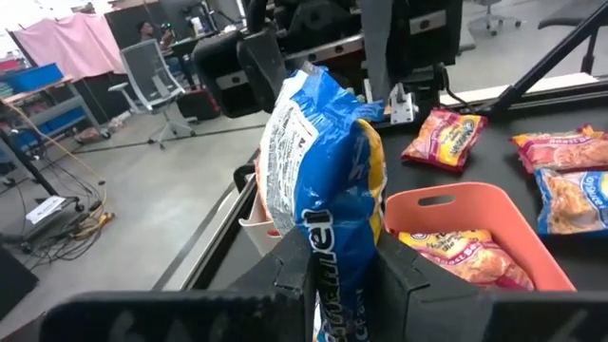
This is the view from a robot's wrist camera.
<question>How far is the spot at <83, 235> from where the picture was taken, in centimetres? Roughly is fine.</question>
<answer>246</answer>
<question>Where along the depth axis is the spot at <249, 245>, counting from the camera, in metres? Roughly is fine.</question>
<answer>0.52</answer>
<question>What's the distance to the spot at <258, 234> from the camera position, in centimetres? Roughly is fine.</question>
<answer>44</answer>
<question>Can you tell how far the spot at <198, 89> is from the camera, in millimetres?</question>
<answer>3950</answer>
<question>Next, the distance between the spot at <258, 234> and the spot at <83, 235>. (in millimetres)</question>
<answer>2697</answer>
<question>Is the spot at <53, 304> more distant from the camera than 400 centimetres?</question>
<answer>no</answer>
